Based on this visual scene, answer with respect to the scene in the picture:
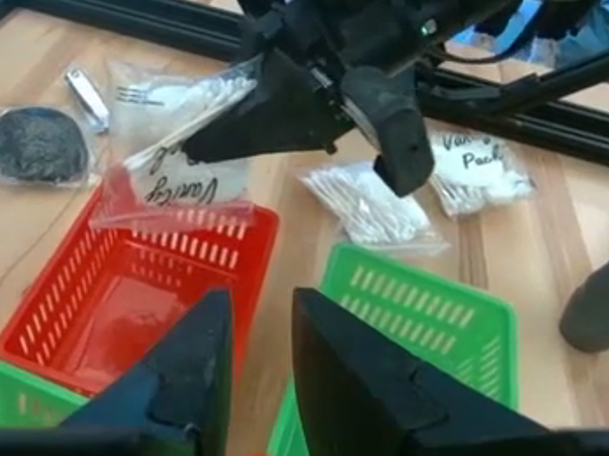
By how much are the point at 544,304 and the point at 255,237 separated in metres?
0.23

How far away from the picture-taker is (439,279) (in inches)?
14.15

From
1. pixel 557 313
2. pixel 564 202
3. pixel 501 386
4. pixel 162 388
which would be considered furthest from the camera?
pixel 564 202

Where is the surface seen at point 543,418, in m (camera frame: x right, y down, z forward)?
(0.146, 0.118, 0.381)

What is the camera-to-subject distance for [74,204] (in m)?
0.40

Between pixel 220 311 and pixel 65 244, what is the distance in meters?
0.24

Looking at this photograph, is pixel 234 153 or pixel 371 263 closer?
pixel 234 153

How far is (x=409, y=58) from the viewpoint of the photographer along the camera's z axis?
0.973 feet

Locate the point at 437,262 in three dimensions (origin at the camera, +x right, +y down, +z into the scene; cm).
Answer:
(10.0, 2.6, 45.7)

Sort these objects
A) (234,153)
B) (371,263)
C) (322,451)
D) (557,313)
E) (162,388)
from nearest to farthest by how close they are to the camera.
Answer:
(162,388) → (322,451) → (234,153) → (371,263) → (557,313)

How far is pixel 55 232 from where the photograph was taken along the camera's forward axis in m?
0.38

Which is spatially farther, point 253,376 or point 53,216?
point 53,216

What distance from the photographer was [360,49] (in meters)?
0.28

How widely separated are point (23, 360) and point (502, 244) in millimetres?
378

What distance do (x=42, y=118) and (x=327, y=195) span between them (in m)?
0.24

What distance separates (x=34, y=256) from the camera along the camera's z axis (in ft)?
1.18

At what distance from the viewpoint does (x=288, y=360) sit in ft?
1.19

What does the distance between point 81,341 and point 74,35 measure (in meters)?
0.37

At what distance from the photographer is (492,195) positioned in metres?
0.49

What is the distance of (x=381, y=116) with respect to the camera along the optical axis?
23.6 cm

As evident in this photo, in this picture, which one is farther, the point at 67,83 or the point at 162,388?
the point at 67,83

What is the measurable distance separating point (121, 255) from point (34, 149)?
0.407 feet

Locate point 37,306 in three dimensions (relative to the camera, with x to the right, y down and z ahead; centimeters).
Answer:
(-13.8, 4.1, 27.9)
